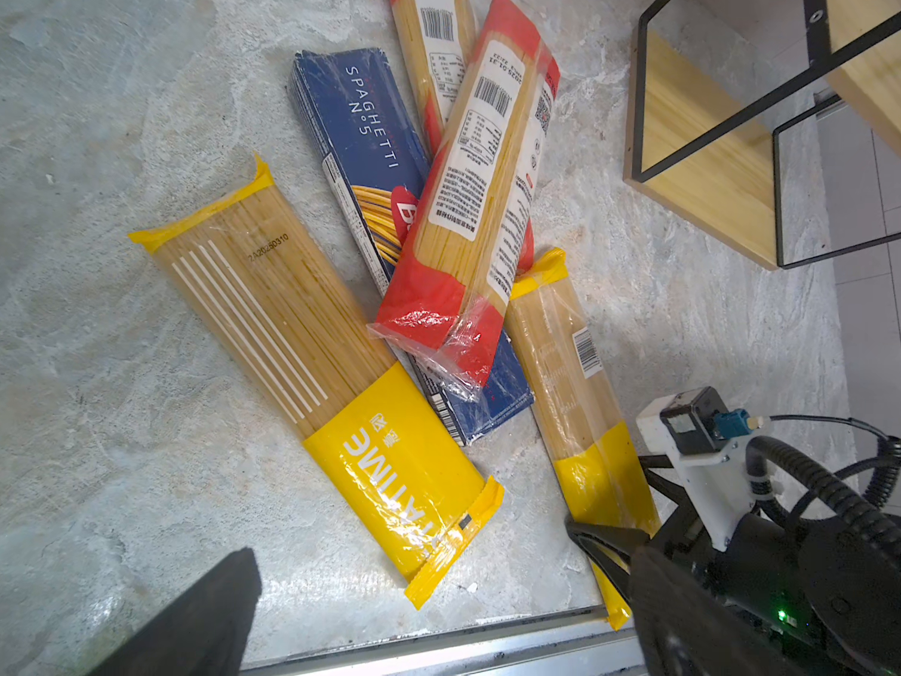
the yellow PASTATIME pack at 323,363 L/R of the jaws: Left.
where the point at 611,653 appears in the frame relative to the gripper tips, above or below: Below.
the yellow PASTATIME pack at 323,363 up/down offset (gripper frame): Down 3.7 cm.
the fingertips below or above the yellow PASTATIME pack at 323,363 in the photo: Below.
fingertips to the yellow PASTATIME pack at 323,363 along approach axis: 14.6 cm.
